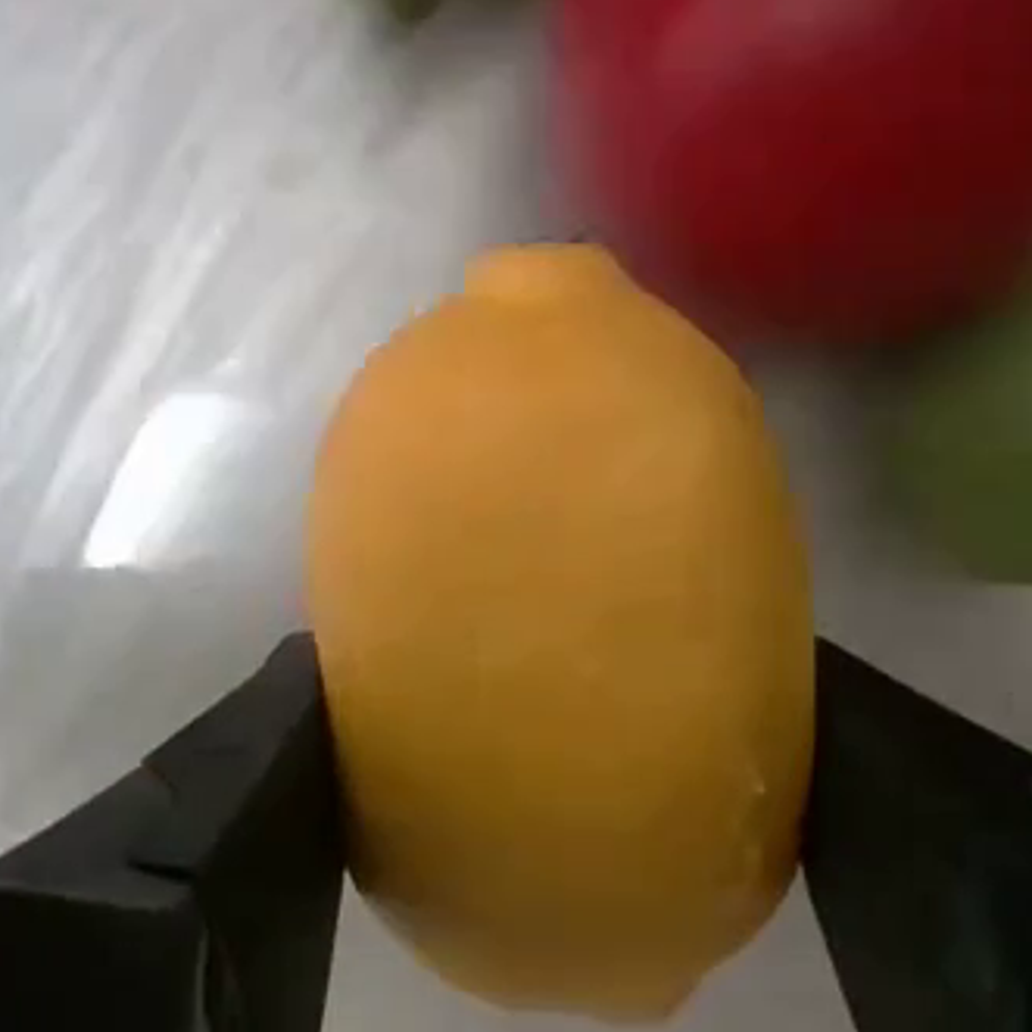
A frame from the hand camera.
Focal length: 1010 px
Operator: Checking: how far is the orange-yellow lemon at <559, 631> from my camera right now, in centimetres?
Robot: That's 8.3 centimetres.
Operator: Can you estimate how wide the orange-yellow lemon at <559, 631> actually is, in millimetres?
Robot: About 44 millimetres, judging by the image.
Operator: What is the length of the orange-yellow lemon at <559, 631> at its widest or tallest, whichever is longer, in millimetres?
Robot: I'd guess 72 millimetres.
